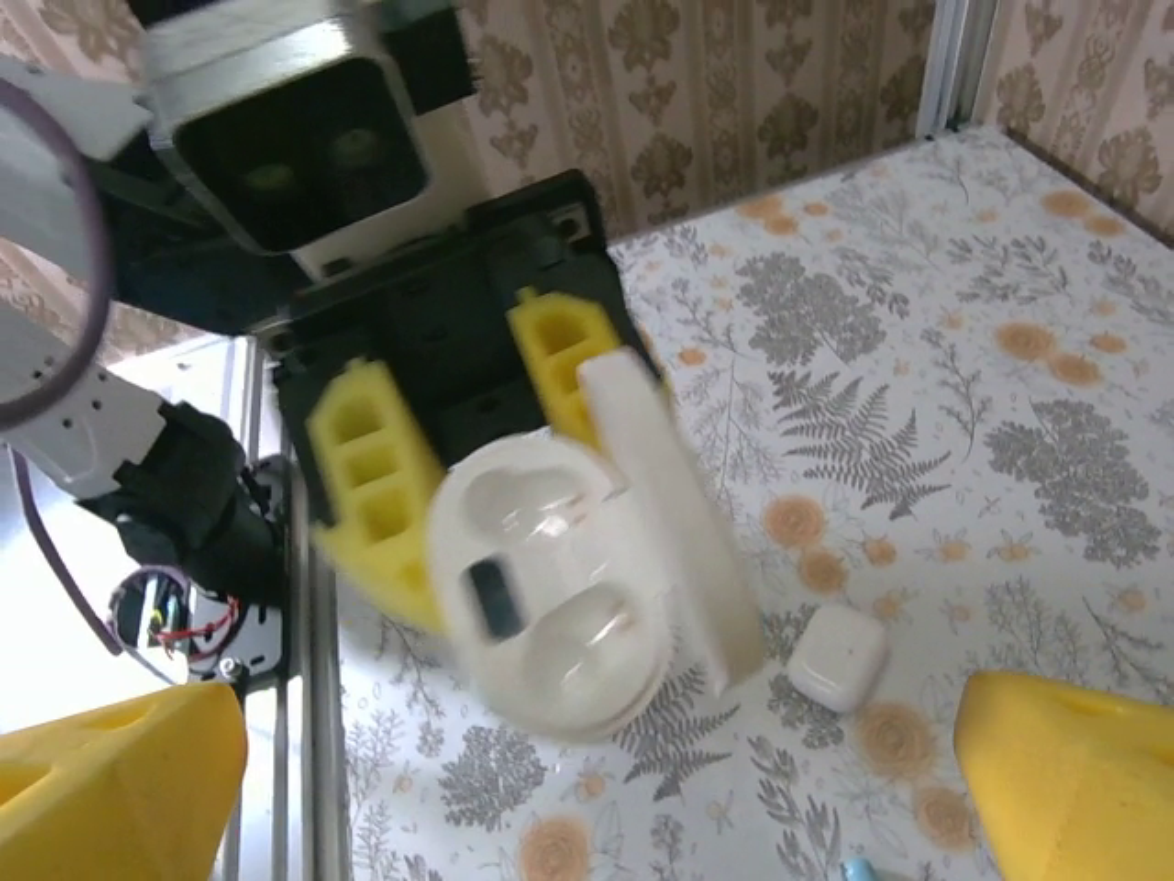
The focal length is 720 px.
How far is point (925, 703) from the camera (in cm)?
39.6
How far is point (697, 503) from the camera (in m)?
0.103
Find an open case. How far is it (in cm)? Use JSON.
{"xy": [553, 588], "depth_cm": 13.2}
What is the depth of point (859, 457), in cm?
50.4
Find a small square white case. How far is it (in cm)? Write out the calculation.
Position in the image: (839, 654)
Opposite edges: (816, 702), (861, 612)
Apparent size = sqrt((861 - 816)^2 + (702 - 612)^2) = 101 px
Actual size ≈ 5.8 cm
Distance from the camera = focal length * actual size / apparent size = 720 * 5.8 / 101 = 41.3 cm
